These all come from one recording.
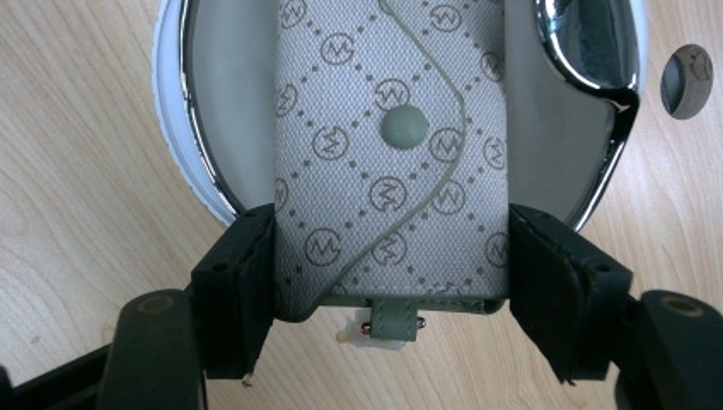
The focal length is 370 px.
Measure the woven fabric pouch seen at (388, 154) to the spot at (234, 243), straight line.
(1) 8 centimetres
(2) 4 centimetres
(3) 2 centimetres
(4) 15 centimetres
2

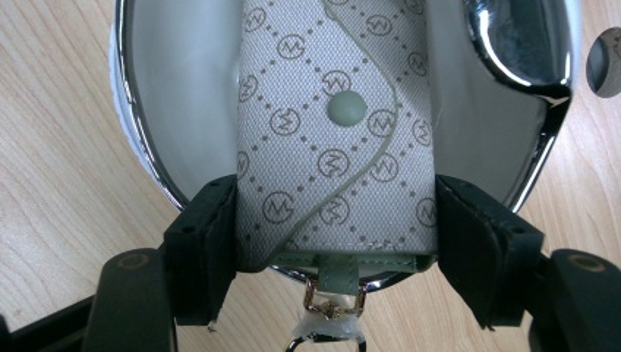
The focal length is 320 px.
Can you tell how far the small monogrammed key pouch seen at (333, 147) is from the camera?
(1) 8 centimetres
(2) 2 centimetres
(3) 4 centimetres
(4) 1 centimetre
1

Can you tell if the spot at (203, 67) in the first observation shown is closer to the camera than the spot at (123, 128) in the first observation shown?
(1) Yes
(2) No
1

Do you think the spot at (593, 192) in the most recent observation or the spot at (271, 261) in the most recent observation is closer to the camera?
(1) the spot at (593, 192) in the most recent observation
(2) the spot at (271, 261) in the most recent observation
2

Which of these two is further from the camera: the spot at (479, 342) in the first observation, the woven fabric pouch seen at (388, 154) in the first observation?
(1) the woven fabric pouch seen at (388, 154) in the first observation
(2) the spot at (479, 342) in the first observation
2

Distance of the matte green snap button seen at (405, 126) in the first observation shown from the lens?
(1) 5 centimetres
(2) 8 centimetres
2

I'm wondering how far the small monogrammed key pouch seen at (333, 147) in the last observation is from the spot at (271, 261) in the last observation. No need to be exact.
3 centimetres

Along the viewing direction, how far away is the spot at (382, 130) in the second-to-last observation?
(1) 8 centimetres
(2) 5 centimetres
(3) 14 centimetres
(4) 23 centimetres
1

